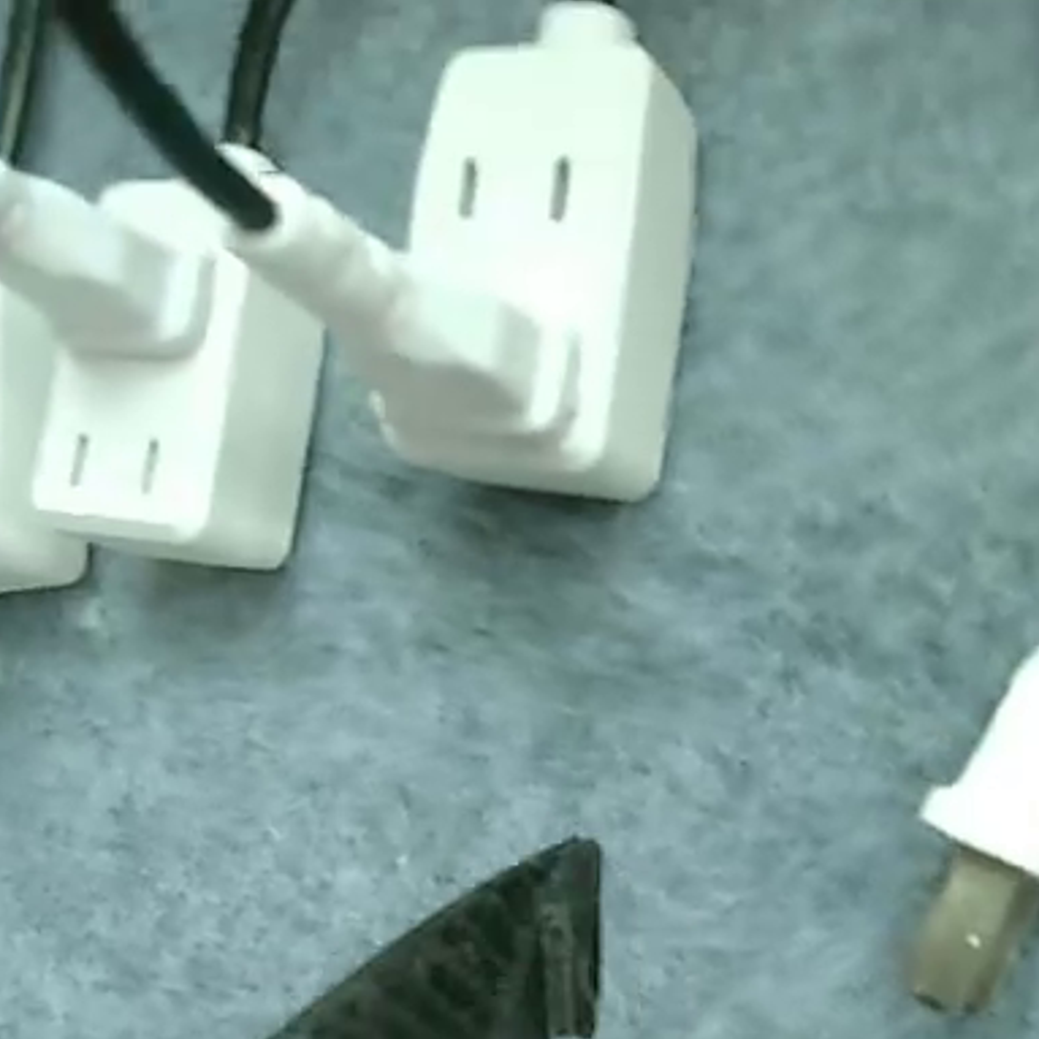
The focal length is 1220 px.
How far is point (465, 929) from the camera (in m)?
0.107
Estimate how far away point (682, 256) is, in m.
0.148
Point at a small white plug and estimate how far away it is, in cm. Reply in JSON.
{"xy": [115, 294], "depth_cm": 14.5}
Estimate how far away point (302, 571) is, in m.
0.171
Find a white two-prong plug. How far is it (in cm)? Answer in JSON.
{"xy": [514, 343], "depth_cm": 12.5}
